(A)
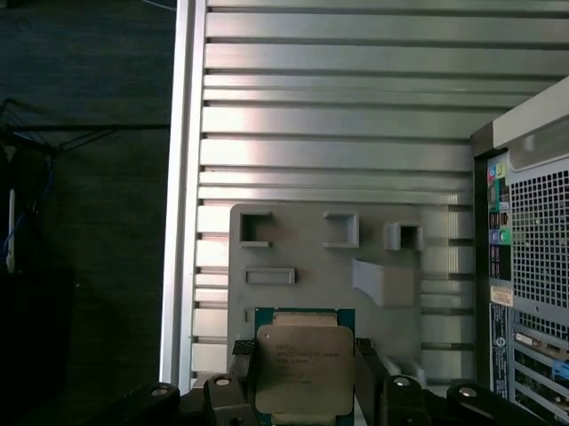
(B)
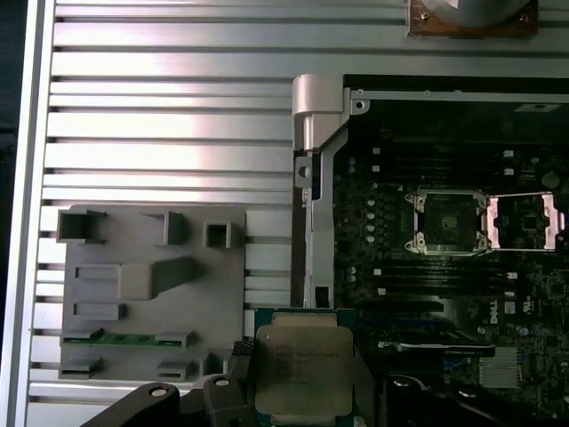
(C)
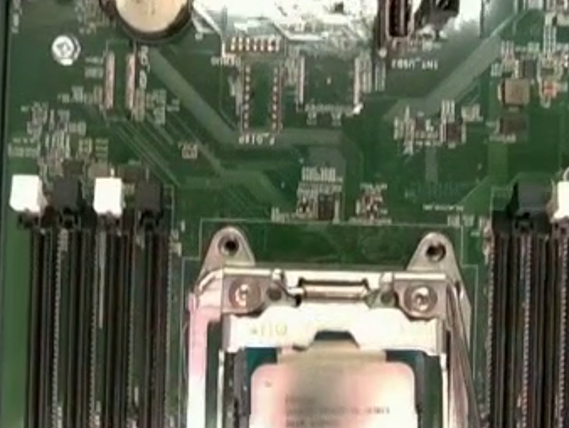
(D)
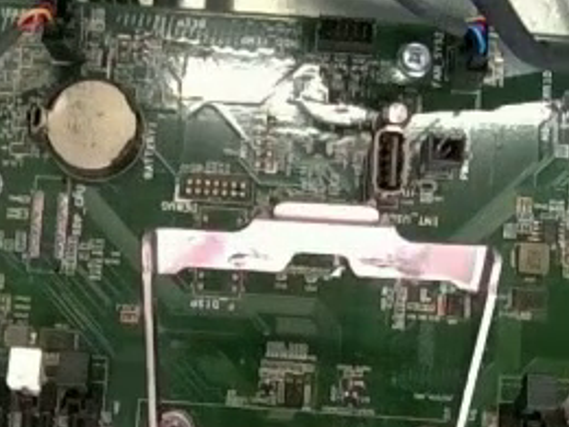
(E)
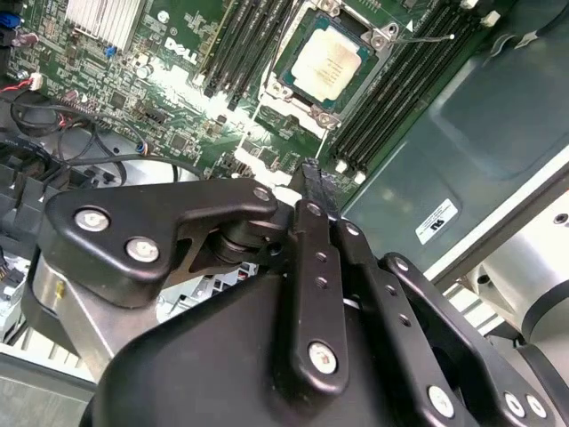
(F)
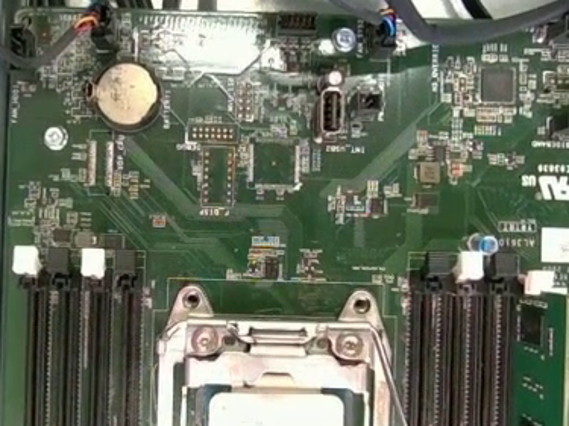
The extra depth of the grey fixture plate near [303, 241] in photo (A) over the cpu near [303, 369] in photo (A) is 25 cm.
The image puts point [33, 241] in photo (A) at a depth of 123 cm.
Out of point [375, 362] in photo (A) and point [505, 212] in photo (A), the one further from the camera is point [505, 212] in photo (A).
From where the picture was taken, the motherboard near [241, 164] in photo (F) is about 20 cm away.
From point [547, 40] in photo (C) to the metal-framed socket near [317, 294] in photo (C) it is 9 cm.
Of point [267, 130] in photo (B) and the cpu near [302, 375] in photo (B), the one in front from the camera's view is the cpu near [302, 375] in photo (B).
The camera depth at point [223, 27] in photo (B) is 45 cm.
